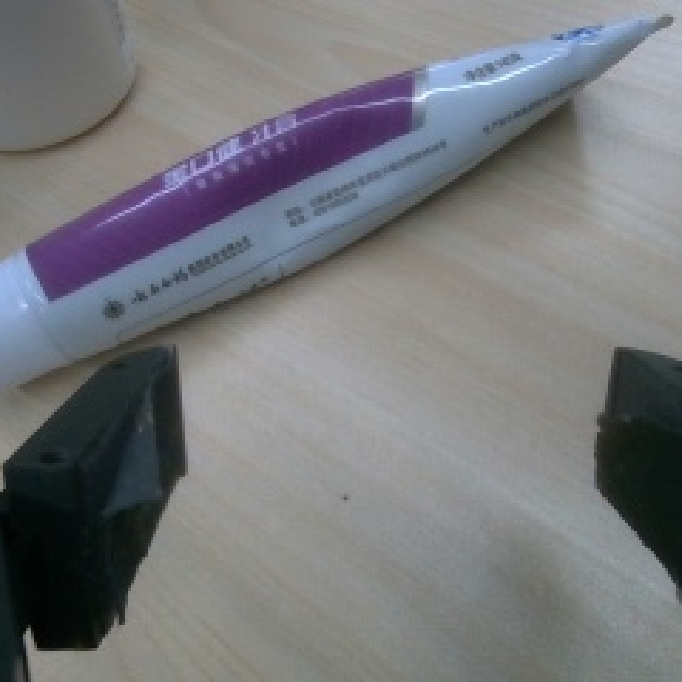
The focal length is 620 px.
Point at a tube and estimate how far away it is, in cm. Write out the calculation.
Pixel: (265, 203)
Edge pixels: (278, 117), (343, 246)
Apparent size = sqrt((343 - 278)**2 + (246 - 117)**2) = 144 px
Actual size ~ 3.7 cm
Depth = focal length * actual size / apparent size = 620 * 3.7 / 144 = 15.9 cm
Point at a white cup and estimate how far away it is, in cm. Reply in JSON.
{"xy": [18, 63], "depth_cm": 18.0}
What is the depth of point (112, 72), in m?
0.203
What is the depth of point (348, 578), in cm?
12.8
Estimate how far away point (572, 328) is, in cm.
15.5
